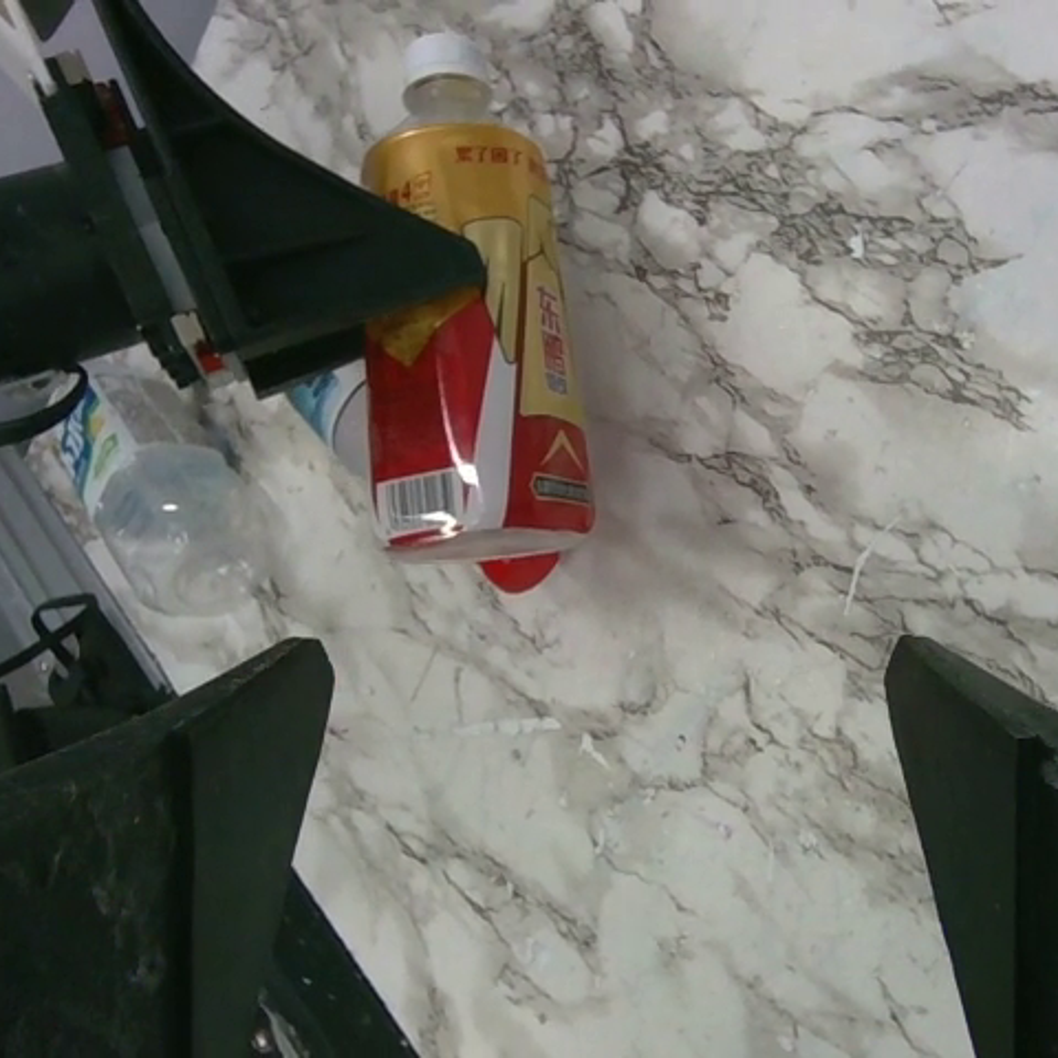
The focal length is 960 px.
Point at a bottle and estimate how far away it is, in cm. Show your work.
Location: (181, 516)
Opposite edges: (82, 399), (246, 601)
Size in the image = sqrt((246 - 82)^2 + (601 - 399)^2) = 260 px
Physical size: about 13.6 cm
Depth = focal length * physical size / size in the image = 960 * 13.6 / 260 = 50.2 cm
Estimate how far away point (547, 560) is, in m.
0.381
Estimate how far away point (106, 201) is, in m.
0.258
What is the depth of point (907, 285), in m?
0.338
